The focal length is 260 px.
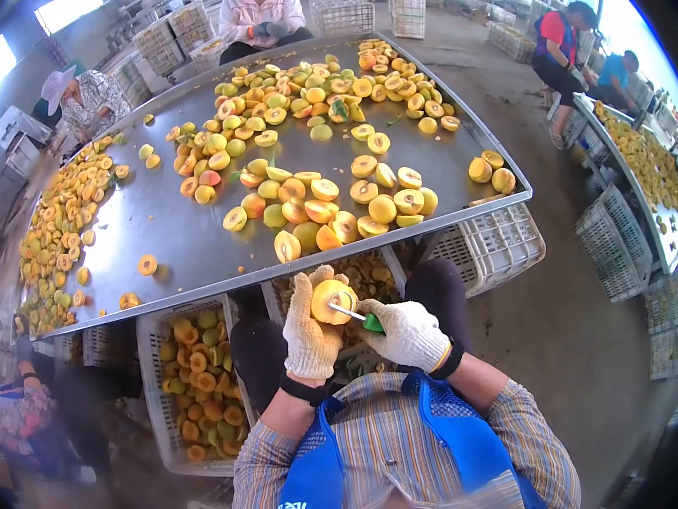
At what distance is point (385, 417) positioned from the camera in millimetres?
297

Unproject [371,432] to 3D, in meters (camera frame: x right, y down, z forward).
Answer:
(0.046, 0.227, 0.276)

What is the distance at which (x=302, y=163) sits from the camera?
664 mm

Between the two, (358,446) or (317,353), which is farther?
(317,353)

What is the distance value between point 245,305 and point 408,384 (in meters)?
0.565

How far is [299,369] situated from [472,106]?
1.731 m

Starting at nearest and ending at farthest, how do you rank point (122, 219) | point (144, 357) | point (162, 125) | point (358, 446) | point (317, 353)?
point (358, 446)
point (317, 353)
point (144, 357)
point (122, 219)
point (162, 125)

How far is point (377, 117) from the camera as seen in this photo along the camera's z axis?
72.1cm

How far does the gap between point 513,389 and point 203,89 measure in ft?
4.700

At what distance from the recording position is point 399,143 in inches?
26.29

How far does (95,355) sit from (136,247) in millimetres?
570

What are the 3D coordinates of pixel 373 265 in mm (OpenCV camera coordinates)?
(97, 30, 728)

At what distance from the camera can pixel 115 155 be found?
31.20 inches

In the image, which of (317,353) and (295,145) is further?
(295,145)

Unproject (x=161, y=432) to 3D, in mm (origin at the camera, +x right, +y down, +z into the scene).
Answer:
(-508, 533, 494)

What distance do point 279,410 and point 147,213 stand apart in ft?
2.289

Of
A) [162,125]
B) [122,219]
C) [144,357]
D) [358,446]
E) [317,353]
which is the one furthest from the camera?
[162,125]

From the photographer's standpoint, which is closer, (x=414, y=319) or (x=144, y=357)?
(x=414, y=319)

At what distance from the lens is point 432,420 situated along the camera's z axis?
247 mm

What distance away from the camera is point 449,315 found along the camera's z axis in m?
0.460

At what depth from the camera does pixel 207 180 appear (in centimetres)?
61.4

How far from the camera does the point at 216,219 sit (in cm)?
60.5

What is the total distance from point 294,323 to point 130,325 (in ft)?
3.218
